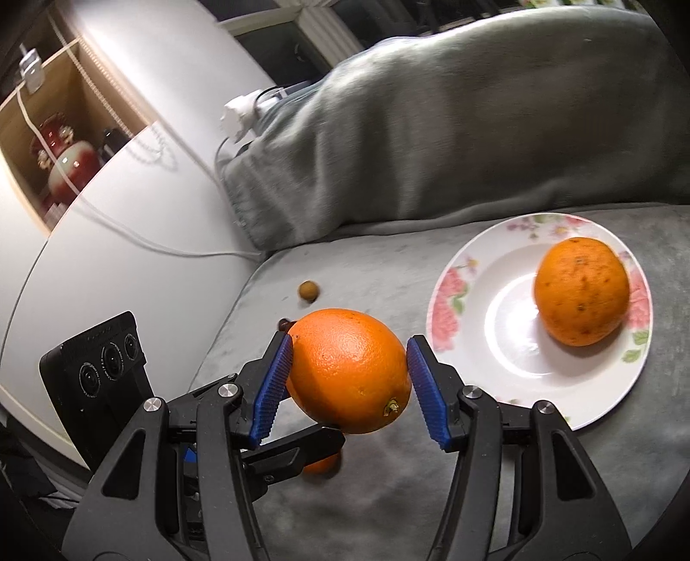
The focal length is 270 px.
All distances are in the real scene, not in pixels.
Question: distance between point x=150, y=205 and point x=202, y=97?
Answer: They're about 26.4 centimeters apart.

Question: Which is nearer to the camera, would you say: point x=330, y=488 or point x=360, y=409?
Answer: point x=360, y=409

Question: Report the depth value at point x=202, y=97.
Answer: Roughly 41.8 centimeters from the viewpoint.

Question: Looking at this photo, is point x=197, y=409 farther from the camera than point x=150, y=205? (Y/N)
Answer: N

Question: Which is nearer to the camera, would you say: point x=253, y=109 or point x=320, y=344?
Answer: Point x=320, y=344 is closer.

Question: For the log: distance between point x=197, y=409 and point x=253, y=109?
Answer: I get 38.5 centimeters.

Question: Measure point x=330, y=488 to point x=320, y=344, straight line.
Answer: About 15.4 centimeters apart.

